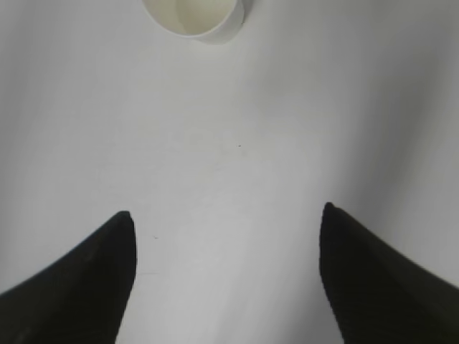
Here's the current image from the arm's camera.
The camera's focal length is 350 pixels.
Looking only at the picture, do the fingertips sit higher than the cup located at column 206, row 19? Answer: No.
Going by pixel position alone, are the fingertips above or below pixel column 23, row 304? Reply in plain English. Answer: In the image, the fingertips are above pixel column 23, row 304.
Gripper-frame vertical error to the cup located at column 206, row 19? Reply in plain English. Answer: Shift 0.056 metres up.
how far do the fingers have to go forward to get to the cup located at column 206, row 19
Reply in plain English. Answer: That'd be 0.228 metres.
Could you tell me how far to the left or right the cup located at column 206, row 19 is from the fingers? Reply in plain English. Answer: About 0.014 metres to the left, I think.
